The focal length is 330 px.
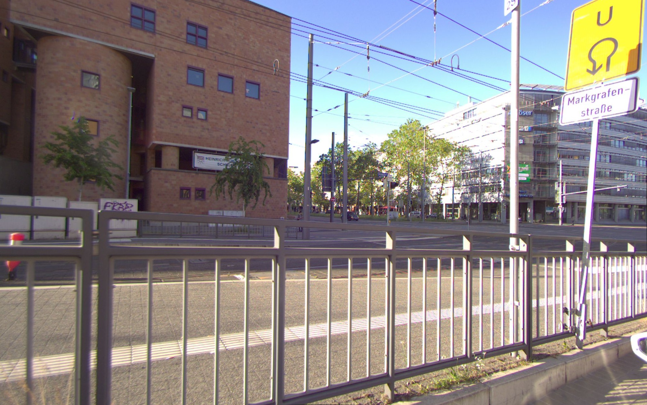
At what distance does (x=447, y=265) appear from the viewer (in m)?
8.57

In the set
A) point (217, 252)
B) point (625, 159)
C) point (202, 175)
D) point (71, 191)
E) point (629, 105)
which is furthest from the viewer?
point (625, 159)

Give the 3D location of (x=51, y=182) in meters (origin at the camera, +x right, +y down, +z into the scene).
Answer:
(-19.32, -1.52, 23.34)

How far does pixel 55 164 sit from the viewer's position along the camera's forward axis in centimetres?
1975

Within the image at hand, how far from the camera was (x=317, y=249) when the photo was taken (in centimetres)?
1090

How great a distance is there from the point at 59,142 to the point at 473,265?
915 inches

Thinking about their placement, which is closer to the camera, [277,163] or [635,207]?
[277,163]

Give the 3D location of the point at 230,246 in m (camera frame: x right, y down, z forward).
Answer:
(-3.29, 1.37, 11.46)

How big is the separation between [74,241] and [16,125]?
111 feet

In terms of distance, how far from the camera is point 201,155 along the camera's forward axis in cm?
2874

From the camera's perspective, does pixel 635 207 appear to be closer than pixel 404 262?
No

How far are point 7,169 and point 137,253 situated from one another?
2757cm

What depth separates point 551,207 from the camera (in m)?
67.0

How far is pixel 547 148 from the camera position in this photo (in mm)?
65805

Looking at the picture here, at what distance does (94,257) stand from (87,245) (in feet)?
2.52

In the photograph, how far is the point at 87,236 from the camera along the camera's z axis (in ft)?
37.3

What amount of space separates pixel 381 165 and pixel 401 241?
156ft

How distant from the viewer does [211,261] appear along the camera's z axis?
28.2ft

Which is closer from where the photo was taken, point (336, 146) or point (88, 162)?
point (88, 162)

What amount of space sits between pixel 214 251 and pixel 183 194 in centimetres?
1943

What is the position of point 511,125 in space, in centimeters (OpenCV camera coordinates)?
(153, -62, 273)

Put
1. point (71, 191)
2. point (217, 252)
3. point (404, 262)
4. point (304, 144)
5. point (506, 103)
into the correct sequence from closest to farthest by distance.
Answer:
point (506, 103) < point (404, 262) < point (217, 252) < point (304, 144) < point (71, 191)

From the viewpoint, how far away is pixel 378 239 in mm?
15619
